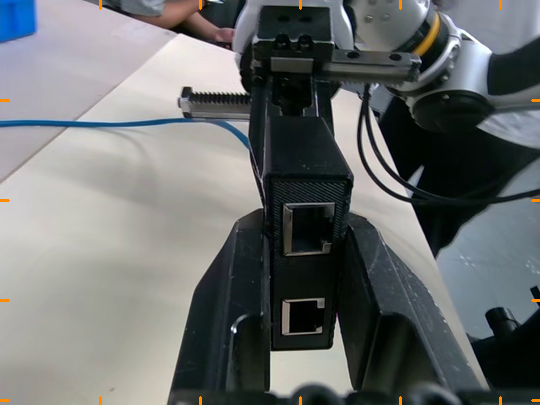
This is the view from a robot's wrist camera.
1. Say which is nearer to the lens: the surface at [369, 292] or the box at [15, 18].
the surface at [369, 292]
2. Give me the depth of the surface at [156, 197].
28.1cm
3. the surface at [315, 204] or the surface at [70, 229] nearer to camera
the surface at [315, 204]
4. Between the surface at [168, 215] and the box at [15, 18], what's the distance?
34.7cm
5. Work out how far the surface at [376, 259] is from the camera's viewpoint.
7.1cm
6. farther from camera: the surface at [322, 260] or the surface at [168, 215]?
the surface at [168, 215]
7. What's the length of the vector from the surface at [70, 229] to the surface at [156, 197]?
7.0cm
